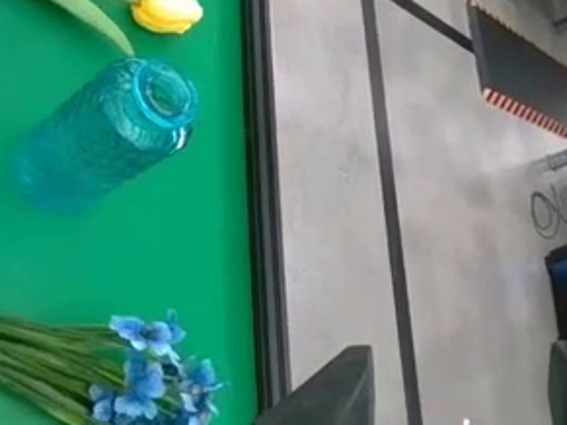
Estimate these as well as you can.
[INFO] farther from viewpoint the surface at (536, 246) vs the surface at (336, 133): surface at (536, 246)
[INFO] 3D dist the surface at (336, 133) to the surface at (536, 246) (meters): 1.28
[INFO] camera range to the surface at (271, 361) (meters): 0.49
